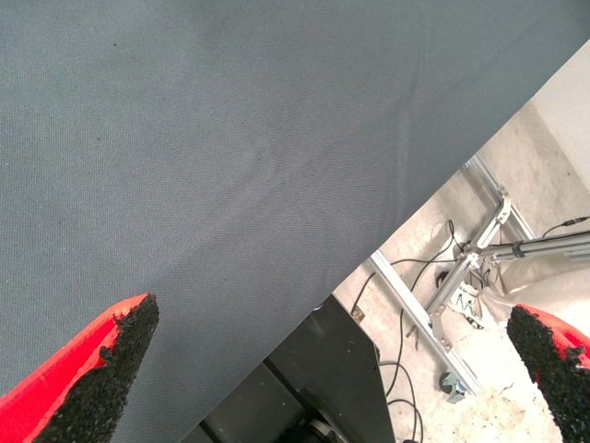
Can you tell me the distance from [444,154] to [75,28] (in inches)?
9.15

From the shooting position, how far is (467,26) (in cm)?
30.0

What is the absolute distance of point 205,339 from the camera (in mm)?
163

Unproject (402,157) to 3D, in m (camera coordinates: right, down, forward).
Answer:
(0.067, -0.045, 0.238)

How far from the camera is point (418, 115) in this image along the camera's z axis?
0.25 m

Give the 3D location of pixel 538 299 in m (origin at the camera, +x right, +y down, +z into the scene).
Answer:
(0.719, 0.225, 1.074)

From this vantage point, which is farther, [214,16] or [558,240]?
[558,240]

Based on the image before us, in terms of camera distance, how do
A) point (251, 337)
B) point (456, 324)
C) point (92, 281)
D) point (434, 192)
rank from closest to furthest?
1. point (92, 281)
2. point (251, 337)
3. point (434, 192)
4. point (456, 324)

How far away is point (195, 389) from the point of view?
0.517 ft

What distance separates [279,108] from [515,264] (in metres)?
1.22

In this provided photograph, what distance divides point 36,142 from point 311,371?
719 mm

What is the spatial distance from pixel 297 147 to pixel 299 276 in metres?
0.07

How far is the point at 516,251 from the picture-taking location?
1091mm

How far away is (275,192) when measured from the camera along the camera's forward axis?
193mm

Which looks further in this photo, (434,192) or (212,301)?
(434,192)

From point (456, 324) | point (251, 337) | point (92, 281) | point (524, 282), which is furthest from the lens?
point (456, 324)

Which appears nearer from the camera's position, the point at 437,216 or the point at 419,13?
the point at 419,13

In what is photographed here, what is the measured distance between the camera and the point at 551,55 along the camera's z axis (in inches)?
13.88

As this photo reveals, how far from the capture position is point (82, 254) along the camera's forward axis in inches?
5.85

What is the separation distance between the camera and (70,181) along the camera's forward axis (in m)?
0.15

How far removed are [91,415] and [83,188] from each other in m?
0.12

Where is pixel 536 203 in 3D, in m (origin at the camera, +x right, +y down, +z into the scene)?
(1.051, -0.096, 1.584)
